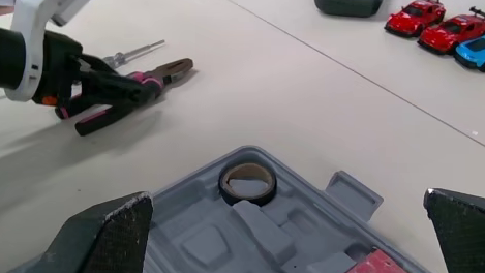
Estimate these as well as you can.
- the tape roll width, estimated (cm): 4
